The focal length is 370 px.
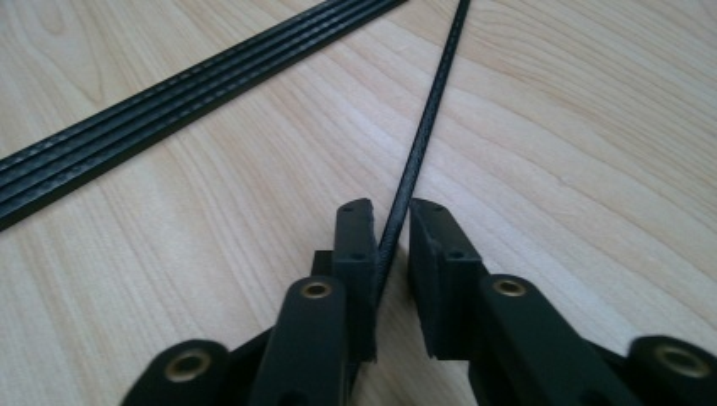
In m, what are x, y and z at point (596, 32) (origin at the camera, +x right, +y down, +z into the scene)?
(0.100, -0.071, 0.153)

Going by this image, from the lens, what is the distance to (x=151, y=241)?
0.379 ft

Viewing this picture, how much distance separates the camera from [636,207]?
118mm

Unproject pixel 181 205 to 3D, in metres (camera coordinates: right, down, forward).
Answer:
(-0.058, 0.001, 0.121)

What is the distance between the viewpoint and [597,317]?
0.10 metres

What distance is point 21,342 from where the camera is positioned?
0.10 metres

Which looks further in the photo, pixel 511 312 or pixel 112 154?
pixel 112 154

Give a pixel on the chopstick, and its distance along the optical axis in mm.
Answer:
(426, 127), 132 mm

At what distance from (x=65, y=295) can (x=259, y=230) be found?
6.0 cm

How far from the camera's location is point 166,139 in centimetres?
13.3

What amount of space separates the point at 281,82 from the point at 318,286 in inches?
3.98

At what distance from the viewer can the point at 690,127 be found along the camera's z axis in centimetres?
13.1

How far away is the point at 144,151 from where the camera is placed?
0.429 feet

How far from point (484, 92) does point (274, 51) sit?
8.4cm

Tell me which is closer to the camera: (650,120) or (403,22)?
(650,120)

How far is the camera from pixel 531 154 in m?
0.13

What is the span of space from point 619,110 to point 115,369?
185 mm

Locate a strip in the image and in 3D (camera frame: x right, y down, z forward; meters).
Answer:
(171,93), at (-0.070, -0.041, 0.137)

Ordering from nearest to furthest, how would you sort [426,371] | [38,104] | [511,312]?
1. [511,312]
2. [426,371]
3. [38,104]
